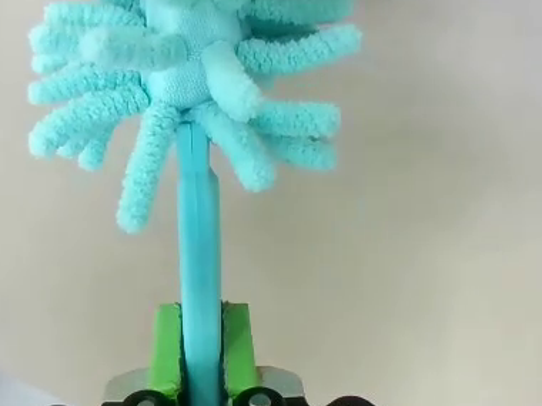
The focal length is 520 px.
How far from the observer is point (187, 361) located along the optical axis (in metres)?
0.121

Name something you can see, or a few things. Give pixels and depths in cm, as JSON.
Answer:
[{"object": "teal duster", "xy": [207, 42], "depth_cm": 9.6}]

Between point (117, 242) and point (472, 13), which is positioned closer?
point (472, 13)

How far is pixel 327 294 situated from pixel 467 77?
0.125m

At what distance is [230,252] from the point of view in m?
0.265

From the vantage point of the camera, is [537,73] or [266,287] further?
[266,287]

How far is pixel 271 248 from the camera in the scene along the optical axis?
0.849 ft

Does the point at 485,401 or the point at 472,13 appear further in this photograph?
the point at 485,401

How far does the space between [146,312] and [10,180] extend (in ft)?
0.380

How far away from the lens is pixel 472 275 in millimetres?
238

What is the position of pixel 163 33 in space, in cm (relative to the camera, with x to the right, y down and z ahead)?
(-2.0, -3.2, 9.2)

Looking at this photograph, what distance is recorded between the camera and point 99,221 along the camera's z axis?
279 mm

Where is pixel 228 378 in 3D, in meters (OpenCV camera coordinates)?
(-0.009, 0.040, 0.114)

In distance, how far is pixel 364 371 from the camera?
0.270 m

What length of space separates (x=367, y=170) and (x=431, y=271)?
5.9 centimetres

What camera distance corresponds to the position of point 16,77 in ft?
0.857

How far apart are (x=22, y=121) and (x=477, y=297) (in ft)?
0.864

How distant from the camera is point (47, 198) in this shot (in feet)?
0.928
